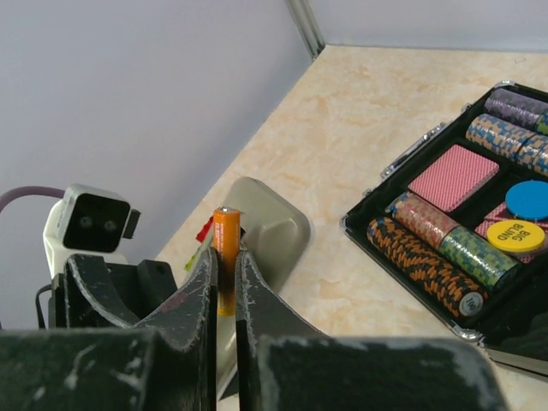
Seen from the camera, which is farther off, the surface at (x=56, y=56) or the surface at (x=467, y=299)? surface at (x=56, y=56)
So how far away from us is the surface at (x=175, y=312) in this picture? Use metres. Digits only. 0.083
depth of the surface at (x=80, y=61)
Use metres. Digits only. 0.535
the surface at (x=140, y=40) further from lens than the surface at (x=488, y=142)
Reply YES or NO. YES.
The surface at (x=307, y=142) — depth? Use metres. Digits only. 0.678
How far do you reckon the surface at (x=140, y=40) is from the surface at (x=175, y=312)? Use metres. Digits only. 0.620
